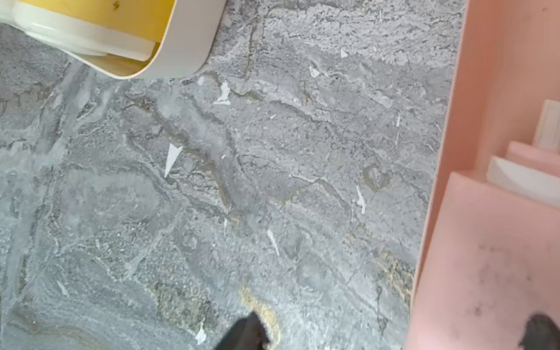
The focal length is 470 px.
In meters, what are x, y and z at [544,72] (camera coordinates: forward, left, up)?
(0.183, -0.115, 0.040)

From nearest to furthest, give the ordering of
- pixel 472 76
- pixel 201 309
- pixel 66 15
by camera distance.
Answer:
1. pixel 472 76
2. pixel 66 15
3. pixel 201 309

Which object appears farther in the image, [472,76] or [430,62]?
[430,62]

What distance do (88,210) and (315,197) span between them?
0.532ft

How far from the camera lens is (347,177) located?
0.241 m

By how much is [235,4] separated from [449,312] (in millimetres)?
209

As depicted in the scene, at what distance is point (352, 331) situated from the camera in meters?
0.241

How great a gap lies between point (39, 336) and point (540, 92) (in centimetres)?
33.5

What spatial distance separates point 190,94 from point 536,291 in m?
0.227

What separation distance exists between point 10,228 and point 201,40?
197 millimetres

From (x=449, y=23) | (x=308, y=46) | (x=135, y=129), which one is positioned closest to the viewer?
(x=449, y=23)

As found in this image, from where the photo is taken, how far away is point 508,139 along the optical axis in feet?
0.630

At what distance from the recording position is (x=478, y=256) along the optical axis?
12.9 cm

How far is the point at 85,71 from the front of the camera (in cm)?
34.8

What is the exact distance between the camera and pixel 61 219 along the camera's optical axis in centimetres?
35.6

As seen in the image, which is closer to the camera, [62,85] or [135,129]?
[135,129]

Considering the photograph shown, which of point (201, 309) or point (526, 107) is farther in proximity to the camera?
point (201, 309)

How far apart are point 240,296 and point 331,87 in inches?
4.52

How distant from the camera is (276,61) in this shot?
264 millimetres

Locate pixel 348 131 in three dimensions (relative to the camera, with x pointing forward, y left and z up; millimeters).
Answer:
(240, -35, 21)

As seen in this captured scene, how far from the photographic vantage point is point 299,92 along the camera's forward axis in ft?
0.840

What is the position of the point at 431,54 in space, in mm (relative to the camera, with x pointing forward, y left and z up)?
(214, -73, 54)

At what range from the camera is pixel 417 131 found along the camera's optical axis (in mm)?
219
